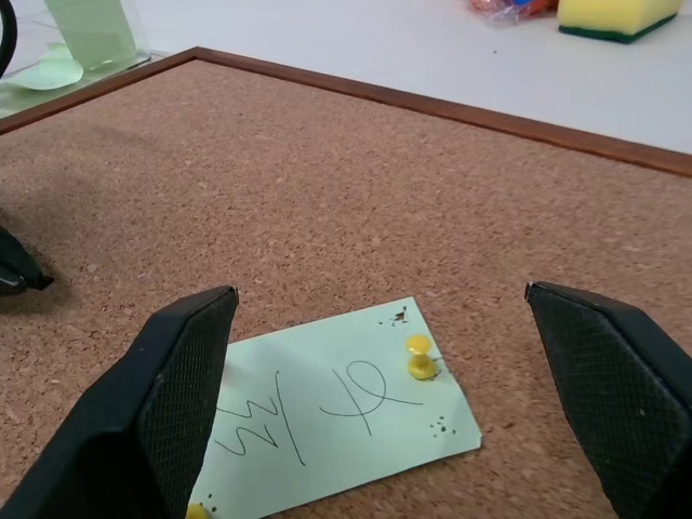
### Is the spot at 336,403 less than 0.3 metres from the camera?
yes

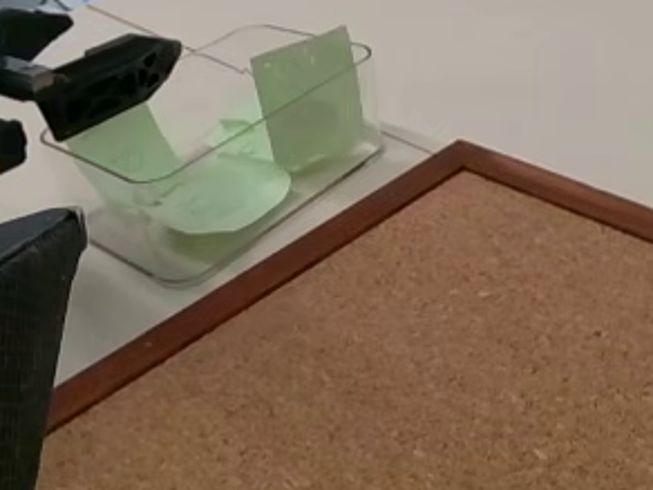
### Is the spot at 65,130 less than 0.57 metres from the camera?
yes

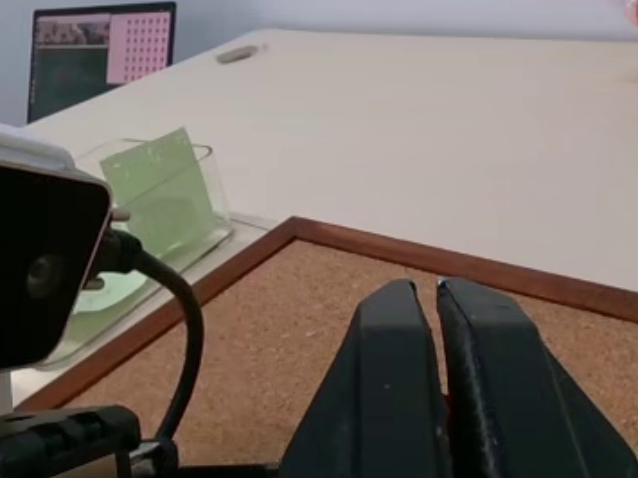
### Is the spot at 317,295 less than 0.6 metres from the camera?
yes

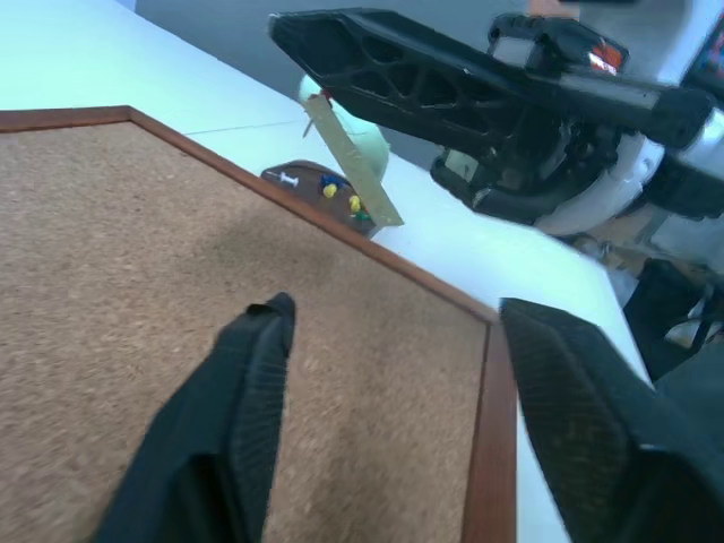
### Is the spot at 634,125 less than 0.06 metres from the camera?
no

